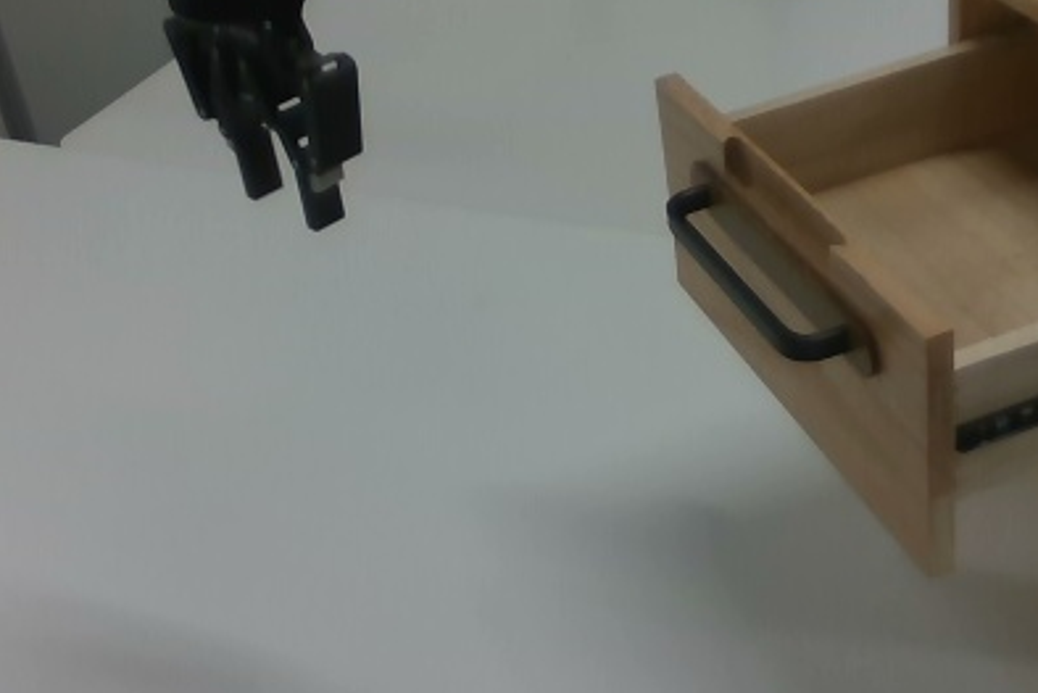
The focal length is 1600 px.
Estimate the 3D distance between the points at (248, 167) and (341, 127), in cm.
9.1
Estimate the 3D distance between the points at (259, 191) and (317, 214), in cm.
6.2
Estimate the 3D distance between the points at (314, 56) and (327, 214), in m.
0.09
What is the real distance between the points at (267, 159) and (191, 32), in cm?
8.0
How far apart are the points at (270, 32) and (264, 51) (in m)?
0.01
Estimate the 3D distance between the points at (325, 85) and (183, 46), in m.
0.12
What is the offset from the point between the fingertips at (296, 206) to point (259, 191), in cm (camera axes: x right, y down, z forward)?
-2.3, -1.0, 1.4
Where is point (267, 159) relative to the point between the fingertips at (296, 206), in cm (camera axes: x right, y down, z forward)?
-1.8, -2.7, 1.1
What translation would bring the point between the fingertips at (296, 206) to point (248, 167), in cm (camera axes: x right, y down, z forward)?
-2.7, -2.2, 0.4
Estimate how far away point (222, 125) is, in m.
0.88
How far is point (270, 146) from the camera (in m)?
0.89
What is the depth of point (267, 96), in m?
0.82
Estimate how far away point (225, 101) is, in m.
0.85
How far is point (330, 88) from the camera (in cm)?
79.1
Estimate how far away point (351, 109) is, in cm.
80.8
